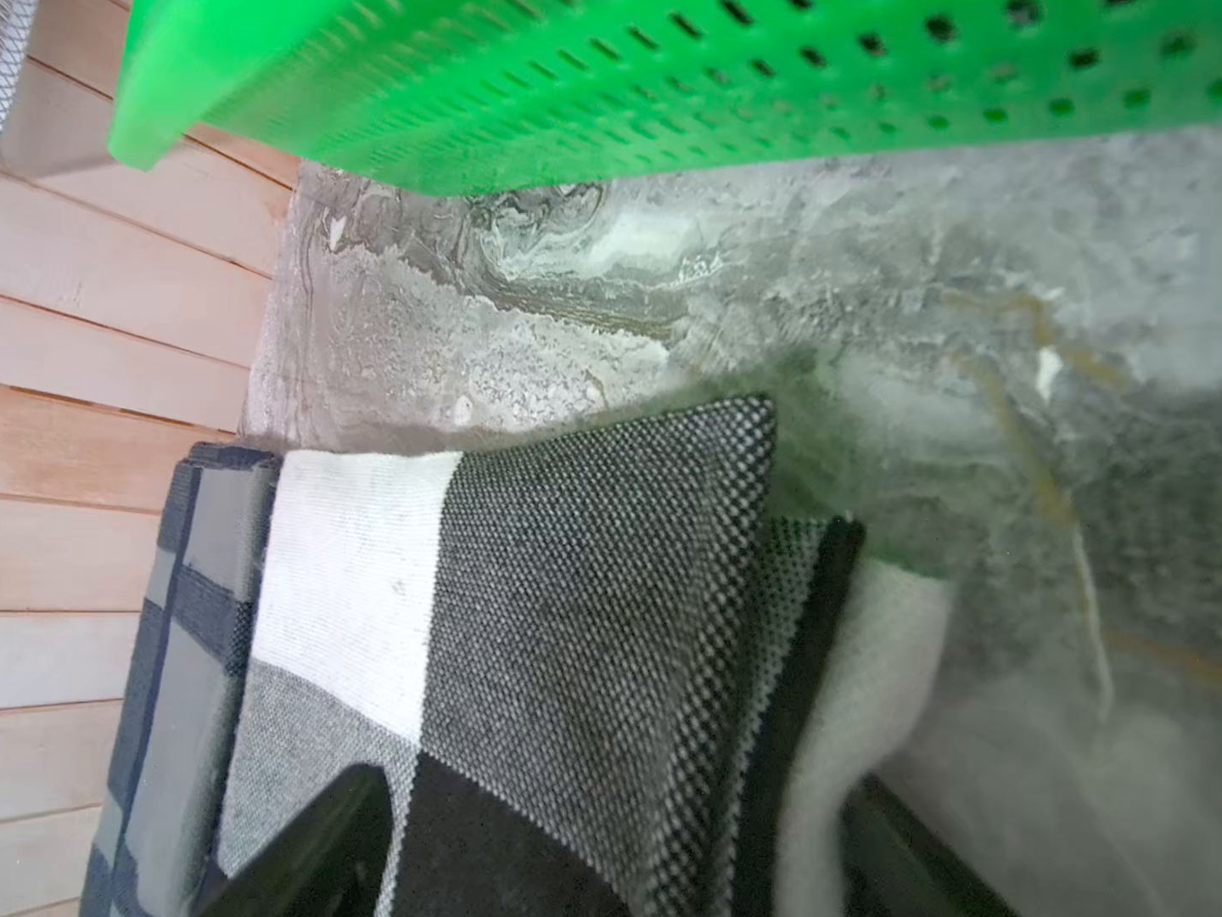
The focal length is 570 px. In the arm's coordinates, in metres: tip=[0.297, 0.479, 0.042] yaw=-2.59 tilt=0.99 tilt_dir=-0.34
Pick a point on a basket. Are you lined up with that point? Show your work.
Basket: at (446, 80)
Going straight down, the gripper lands at: (628, 793)
Error right in the image ≈ -0.016 m
Error up in the image ≈ 0.121 m
Image right, in the arm's axes = (cos(yaw), sin(yaw)) = (cos(-2.59), sin(-2.59)) = (-0.852, -0.524)
Image up, in the arm's axes = (-sin(yaw), cos(yaw)) = (0.524, -0.852)
Move = error right × image right + error up × image up = -0.016 × (-0.852, -0.524) + 0.121 × (0.524, -0.852) = (0.077, -0.095) m
Target = tip + move = (0.297, 0.479) + (0.077, -0.095) = (0.374, 0.384) m
Length of the move = √(0.077² + (-0.095)²) = 0.122 m
Lined up (within 0.02 m)? 0.122 ≥ 0.02, so no
